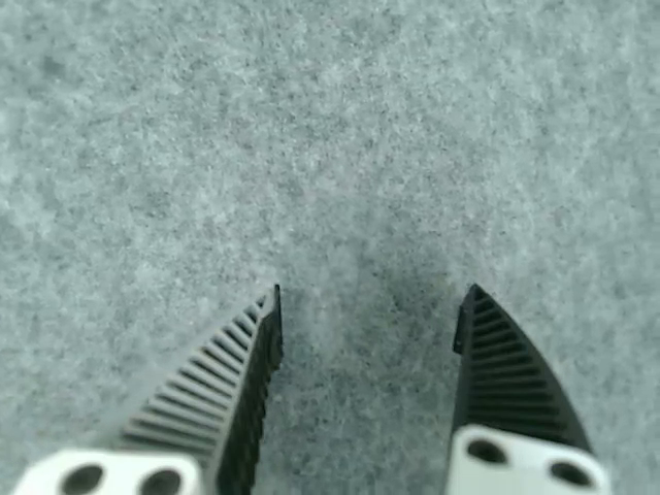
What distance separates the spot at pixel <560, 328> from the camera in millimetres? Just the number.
174
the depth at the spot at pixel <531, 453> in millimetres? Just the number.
72
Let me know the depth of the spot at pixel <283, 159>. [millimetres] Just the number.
141
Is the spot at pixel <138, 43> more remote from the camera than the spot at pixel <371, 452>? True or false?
false
